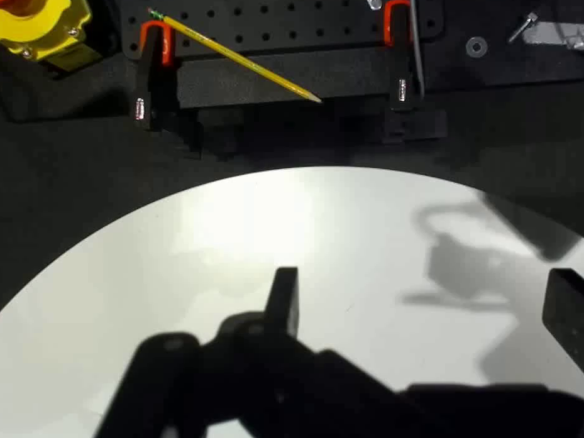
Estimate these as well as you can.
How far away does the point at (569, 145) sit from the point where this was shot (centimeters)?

I'd estimate 117.7 cm.

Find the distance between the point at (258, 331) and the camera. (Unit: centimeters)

I'd estimate 11.5 cm.

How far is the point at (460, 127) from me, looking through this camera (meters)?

Roughly 1.222 m from the viewpoint.

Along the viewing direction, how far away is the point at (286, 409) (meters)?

Around 0.097 m.

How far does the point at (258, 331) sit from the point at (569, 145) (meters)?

Around 1.323 m.

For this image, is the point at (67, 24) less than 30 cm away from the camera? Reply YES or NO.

NO

